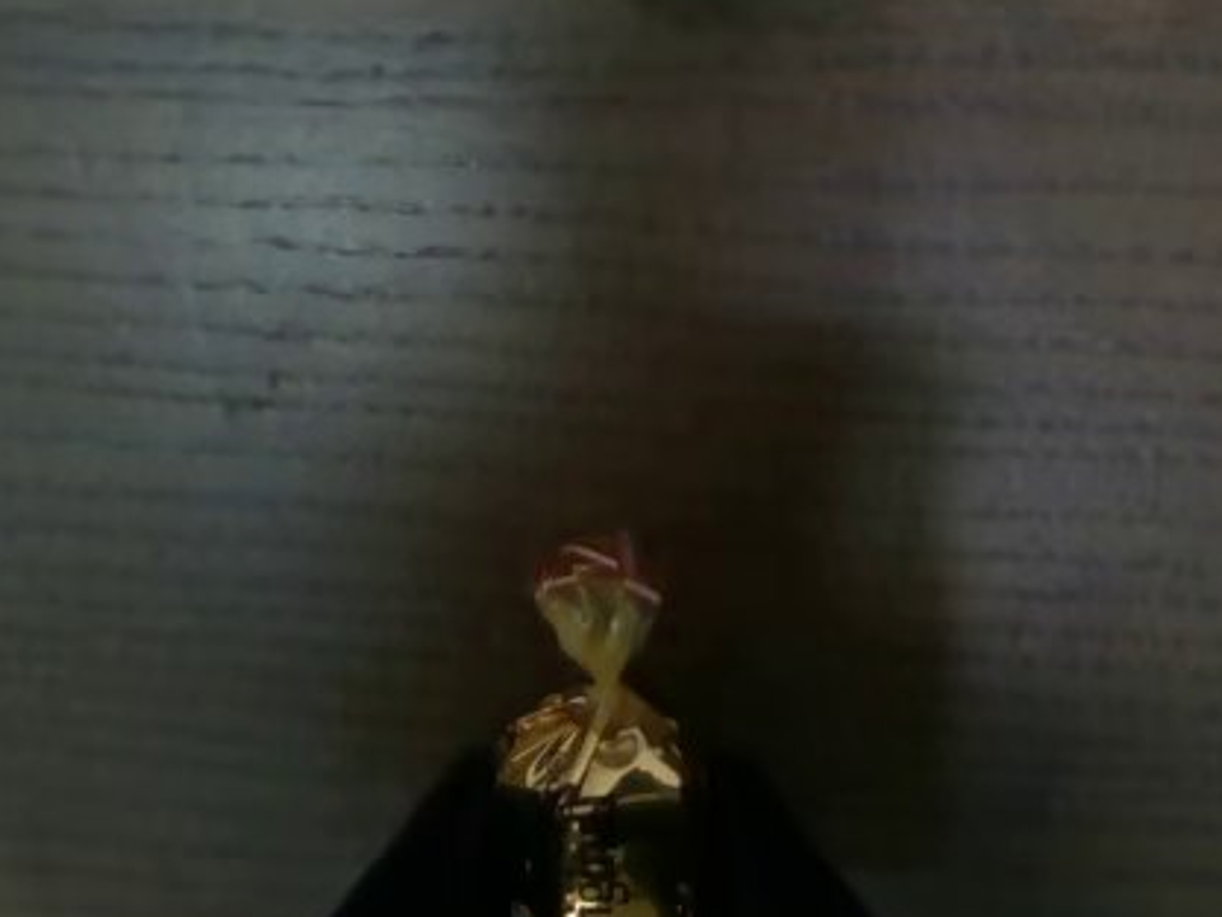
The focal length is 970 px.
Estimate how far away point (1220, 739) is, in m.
0.094
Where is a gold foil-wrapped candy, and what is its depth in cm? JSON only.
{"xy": [591, 768], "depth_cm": 8.1}
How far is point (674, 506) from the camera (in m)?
0.091
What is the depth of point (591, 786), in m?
0.080
